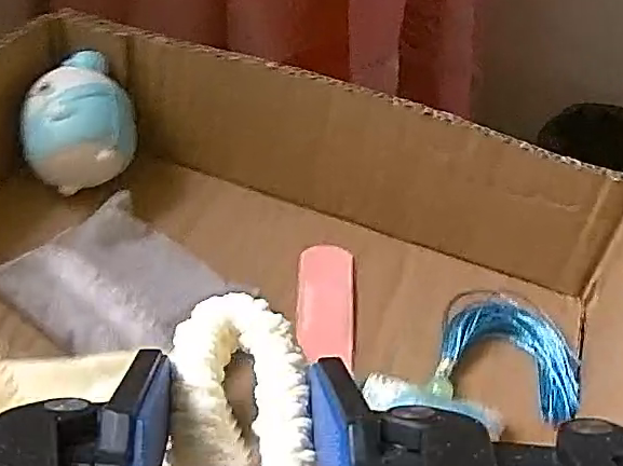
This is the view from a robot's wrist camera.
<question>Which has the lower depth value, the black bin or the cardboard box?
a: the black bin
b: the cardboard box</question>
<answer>b</answer>
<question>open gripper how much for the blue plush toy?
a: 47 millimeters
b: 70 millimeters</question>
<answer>a</answer>
